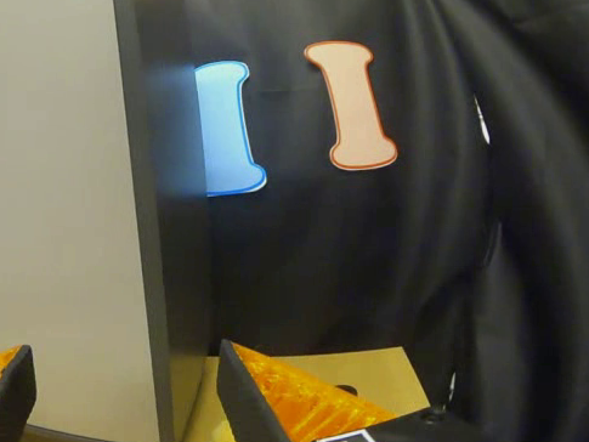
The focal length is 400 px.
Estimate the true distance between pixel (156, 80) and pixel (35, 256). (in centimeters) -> 19.3 cm.
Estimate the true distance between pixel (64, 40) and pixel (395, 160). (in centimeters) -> 70.6 cm.
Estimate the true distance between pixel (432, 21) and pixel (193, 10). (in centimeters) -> 61.0 cm.
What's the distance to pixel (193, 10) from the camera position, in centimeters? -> 68.2 cm.
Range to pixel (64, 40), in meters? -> 0.217 m.
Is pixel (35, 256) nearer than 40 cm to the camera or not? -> Yes.
